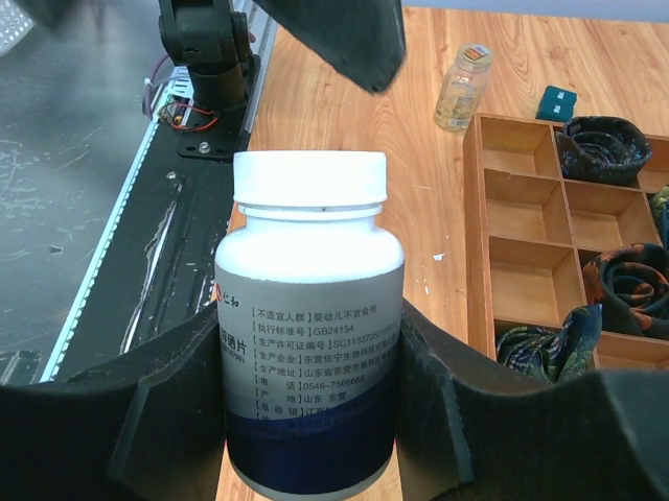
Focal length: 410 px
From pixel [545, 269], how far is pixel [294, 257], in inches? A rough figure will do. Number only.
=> 16
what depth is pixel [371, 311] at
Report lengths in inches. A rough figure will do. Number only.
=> 4
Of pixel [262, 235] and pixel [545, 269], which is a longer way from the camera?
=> pixel [545, 269]
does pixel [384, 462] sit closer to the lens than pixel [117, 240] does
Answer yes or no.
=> Yes
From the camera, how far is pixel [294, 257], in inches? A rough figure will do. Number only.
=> 3
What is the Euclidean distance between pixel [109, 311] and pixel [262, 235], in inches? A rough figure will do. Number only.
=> 14
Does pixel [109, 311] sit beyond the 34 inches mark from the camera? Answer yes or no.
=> No
